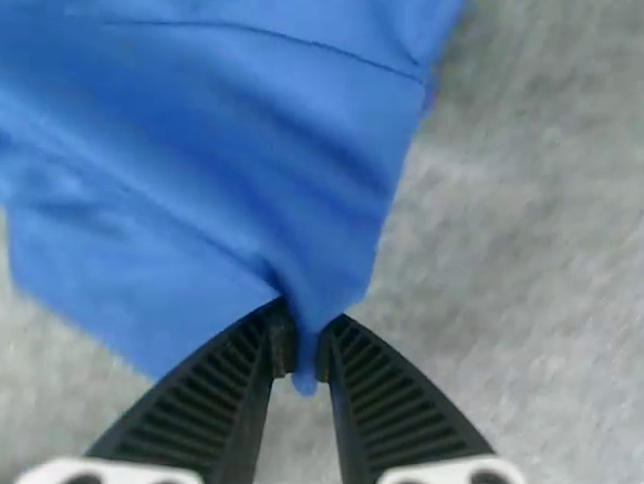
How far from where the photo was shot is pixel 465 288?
230 mm

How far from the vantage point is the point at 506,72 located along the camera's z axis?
7.58 inches

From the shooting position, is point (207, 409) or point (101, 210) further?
point (101, 210)

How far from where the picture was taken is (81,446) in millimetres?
271

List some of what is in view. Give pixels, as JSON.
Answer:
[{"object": "blue shirt", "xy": [230, 168]}]

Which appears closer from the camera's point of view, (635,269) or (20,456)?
(635,269)

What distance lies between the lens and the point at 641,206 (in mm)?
212

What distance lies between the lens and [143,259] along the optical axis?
20.5 centimetres

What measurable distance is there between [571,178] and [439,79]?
0.071 meters

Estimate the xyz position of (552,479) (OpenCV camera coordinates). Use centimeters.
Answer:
(12.8, 13.1, 27.5)

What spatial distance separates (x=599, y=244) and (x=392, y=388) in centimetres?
16.4

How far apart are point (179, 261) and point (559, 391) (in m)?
0.197

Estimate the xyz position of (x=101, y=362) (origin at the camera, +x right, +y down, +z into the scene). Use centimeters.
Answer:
(-10.7, 5.9, 24.9)

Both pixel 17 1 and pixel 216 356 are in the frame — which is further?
pixel 17 1

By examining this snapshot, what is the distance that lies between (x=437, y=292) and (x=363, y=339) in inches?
4.76

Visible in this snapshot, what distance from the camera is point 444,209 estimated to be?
215mm

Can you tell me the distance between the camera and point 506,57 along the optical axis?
0.625 ft

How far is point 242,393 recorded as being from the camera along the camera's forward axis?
0.099m
